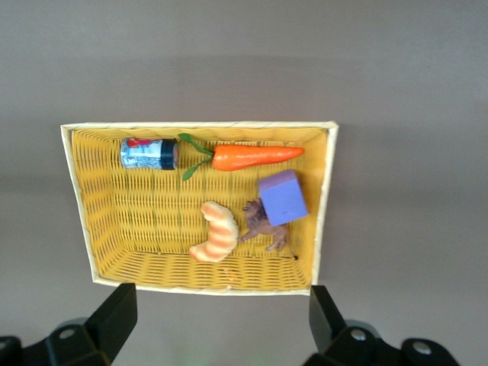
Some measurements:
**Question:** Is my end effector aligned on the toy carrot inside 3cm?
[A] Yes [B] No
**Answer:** B

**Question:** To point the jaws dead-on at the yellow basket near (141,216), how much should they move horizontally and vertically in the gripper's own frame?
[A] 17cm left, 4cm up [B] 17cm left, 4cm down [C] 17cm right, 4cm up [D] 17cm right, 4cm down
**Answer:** B

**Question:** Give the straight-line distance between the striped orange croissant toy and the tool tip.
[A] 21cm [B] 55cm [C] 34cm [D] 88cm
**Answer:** C

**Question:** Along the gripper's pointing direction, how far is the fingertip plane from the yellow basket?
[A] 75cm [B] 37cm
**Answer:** B

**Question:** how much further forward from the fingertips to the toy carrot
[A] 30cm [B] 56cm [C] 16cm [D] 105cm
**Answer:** A

